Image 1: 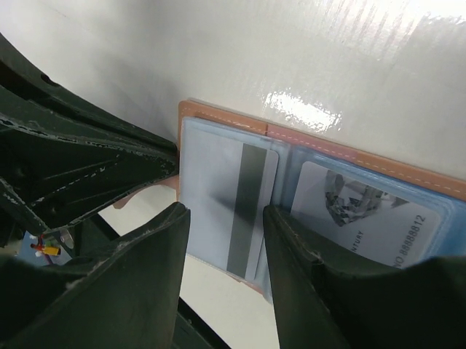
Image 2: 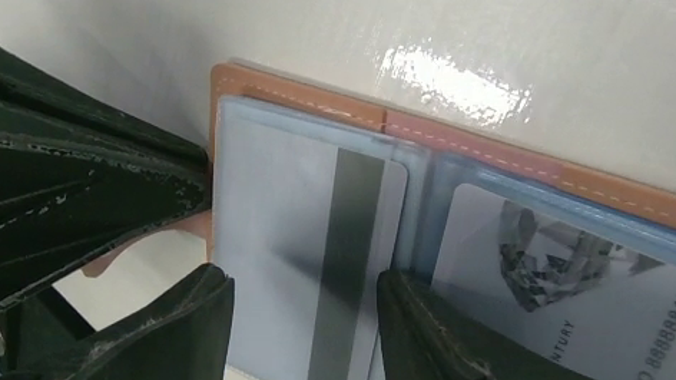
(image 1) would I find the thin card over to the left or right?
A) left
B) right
B)
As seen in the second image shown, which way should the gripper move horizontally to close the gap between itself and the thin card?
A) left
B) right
B)
